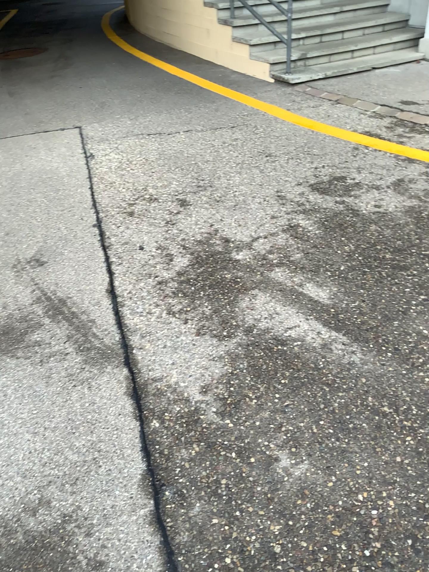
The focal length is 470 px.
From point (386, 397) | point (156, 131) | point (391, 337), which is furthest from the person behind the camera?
point (156, 131)

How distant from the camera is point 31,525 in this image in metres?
1.43

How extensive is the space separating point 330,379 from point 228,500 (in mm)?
602

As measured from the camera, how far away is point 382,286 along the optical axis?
2197mm

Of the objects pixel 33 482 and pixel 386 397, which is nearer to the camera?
pixel 33 482

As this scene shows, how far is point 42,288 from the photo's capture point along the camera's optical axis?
7.74 ft

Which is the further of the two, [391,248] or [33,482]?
[391,248]

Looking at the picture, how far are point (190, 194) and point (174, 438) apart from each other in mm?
1793

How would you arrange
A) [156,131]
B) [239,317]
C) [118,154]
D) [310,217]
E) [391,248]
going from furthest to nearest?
1. [156,131]
2. [118,154]
3. [310,217]
4. [391,248]
5. [239,317]

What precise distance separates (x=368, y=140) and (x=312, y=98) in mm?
1147

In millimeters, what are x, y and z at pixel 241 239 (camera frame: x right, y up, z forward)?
(153, 224, 2598)

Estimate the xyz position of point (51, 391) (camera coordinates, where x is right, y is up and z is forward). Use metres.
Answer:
(-0.63, -0.43, 1.84)

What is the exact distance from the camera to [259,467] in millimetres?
1525

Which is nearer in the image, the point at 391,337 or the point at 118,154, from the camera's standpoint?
the point at 391,337

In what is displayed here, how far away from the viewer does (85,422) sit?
1711 mm

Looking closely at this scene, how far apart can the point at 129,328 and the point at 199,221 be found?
3.06ft

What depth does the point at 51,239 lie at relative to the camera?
8.93ft

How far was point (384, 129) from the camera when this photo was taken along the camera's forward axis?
3750mm

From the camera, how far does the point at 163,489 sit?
1493 millimetres

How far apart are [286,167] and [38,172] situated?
1.79 meters

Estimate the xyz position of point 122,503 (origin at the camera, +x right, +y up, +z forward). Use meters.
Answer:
(-0.28, -0.69, 1.47)

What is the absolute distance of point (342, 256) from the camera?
2.41 metres

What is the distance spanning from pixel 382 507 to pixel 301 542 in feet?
0.87
